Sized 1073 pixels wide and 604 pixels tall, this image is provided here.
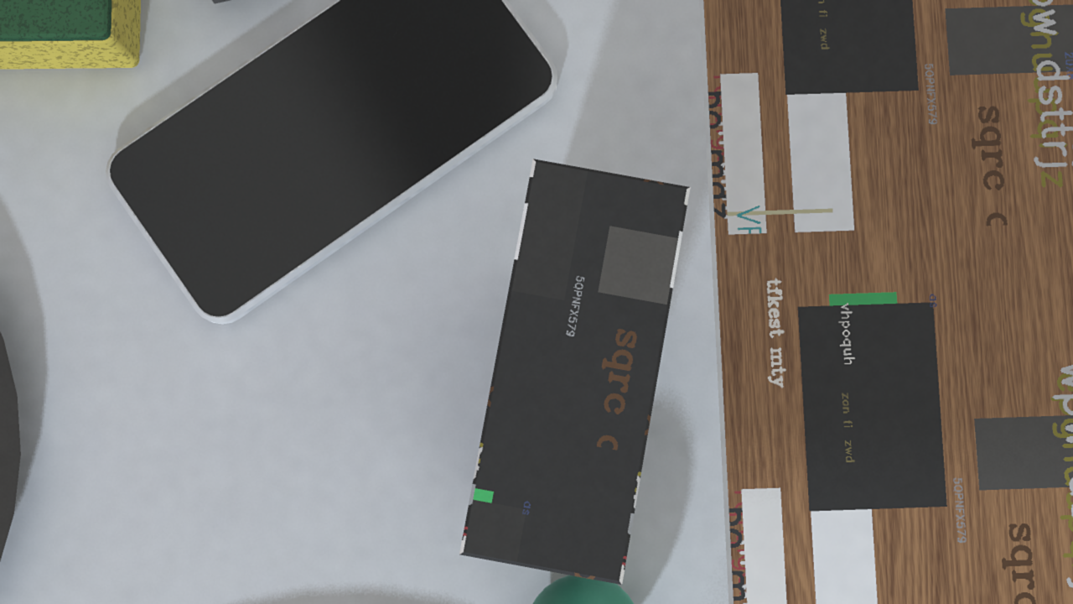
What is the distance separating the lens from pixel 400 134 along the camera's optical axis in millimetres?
466

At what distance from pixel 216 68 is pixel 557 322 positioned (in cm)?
24.3

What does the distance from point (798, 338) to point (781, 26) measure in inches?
11.46

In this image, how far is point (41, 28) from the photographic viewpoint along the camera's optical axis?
438mm

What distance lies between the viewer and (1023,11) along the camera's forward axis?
47.39 inches

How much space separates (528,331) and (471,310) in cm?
18.0

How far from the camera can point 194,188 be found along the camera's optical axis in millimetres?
463

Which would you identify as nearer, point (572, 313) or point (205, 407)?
point (572, 313)

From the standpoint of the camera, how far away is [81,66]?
1.550 ft

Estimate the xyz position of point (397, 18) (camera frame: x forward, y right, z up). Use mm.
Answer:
(471, -51, 103)

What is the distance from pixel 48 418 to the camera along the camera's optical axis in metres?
0.462

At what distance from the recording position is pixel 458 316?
467mm

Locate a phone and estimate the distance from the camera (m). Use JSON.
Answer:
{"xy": [323, 140], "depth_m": 0.466}

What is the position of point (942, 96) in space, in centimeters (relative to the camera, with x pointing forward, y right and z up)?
(119.4, 37.6, 19.0)

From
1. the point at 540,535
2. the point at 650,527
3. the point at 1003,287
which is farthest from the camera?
the point at 1003,287

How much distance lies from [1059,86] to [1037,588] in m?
0.458

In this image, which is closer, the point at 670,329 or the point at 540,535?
the point at 540,535

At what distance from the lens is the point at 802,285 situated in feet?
3.853
